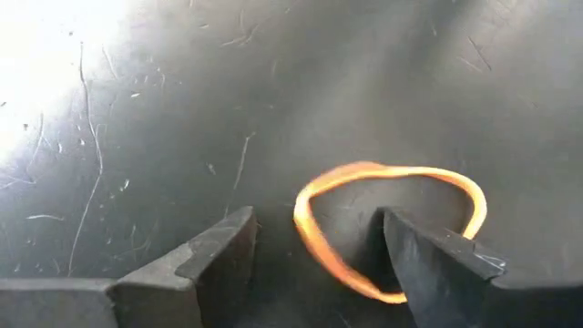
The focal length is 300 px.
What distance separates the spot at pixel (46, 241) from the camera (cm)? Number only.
10.6
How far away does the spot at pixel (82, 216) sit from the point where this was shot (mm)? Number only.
108
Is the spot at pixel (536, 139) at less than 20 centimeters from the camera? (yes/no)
yes
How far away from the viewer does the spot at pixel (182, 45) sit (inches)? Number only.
4.9
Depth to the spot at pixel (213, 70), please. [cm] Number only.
12.1
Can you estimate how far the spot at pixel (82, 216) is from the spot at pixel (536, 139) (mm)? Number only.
178
